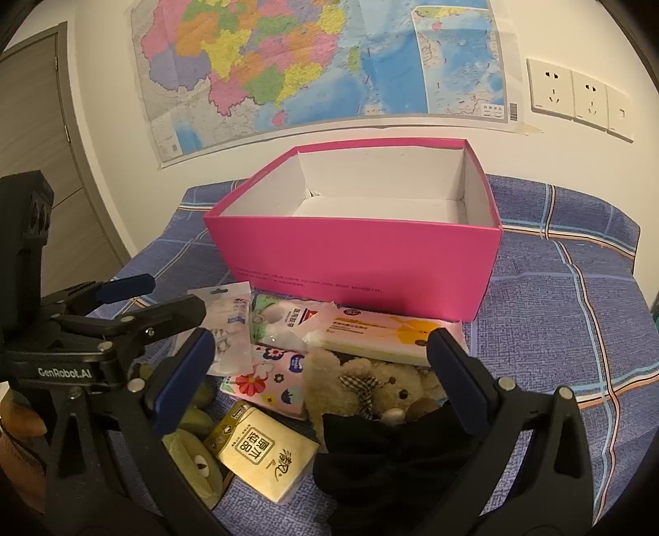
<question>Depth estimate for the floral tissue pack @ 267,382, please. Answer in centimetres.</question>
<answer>~17.5 cm</answer>
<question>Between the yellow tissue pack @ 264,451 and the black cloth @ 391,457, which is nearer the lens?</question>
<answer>The black cloth</answer>
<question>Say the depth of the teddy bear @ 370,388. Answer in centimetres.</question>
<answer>~15.2 cm</answer>
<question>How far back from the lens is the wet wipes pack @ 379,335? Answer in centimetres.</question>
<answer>~18.5 cm</answer>
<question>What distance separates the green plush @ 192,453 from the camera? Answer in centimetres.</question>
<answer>~11.5 cm</answer>
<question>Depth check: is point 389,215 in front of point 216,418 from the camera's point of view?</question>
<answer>No</answer>
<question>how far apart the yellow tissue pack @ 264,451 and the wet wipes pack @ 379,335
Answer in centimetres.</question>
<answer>~12.1 cm</answer>
